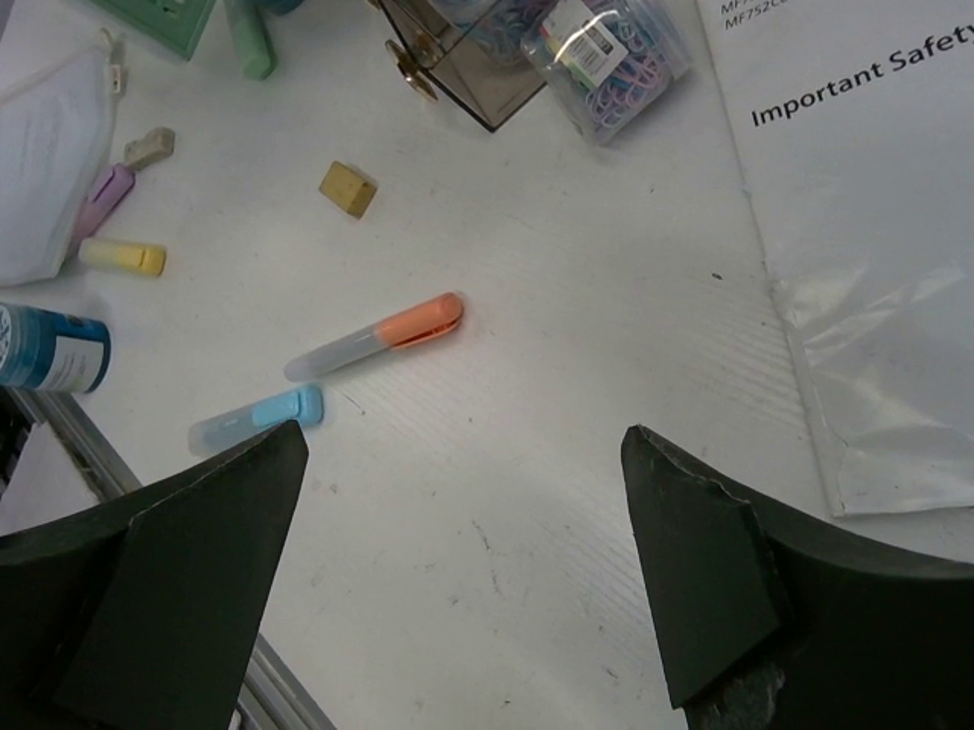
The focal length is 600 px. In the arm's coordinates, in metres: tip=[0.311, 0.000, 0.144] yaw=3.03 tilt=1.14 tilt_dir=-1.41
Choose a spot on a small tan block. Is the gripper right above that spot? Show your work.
Small tan block: pixel (346, 186)
Spot straight below the gripper: (622, 458)
Offset right in the image ≈ -0.158 m
Offset up in the image ≈ 0.162 m
Image right, in the arm's axes = (cos(yaw), sin(yaw)) = (cos(3.03), sin(3.03)) = (-0.994, 0.111)
Image up, in the arm's axes = (-sin(yaw), cos(yaw)) = (-0.111, -0.994)
Move = offset right × image right + offset up × image up = -0.158 × (-0.994, 0.111) + 0.162 × (-0.111, -0.994) = (0.139, -0.179) m
New position = tip + move = (0.311, 0.000) + (0.139, -0.179) = (0.450, -0.179) m
Length of the move = √(0.139² + (-0.179)²) = 0.227 m
Lined up (within 0.02 m)? 0.227 ≥ 0.02, so no
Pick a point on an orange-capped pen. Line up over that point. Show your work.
Orange-capped pen: pixel (434, 318)
Spot straight below the gripper: (622, 458)
Offset right in the image ≈ -0.088 m
Offset up in the image ≈ 0.071 m
Image right, in the arm's axes = (cos(yaw), sin(yaw)) = (cos(3.03), sin(3.03)) = (-0.994, 0.111)
Image up, in the arm's axes = (-sin(yaw), cos(yaw)) = (-0.111, -0.994)
Move = offset right × image right + offset up × image up = -0.088 × (-0.994, 0.111) + 0.071 × (-0.111, -0.994) = (0.080, -0.080) m
New position = tip + move = (0.311, 0.000) + (0.080, -0.080) = (0.391, -0.080) m
Length of the move = √(0.080² + (-0.080)²) = 0.113 m
Lined up before the move (within 0.02 m)? 0.113 ≥ 0.02, so no
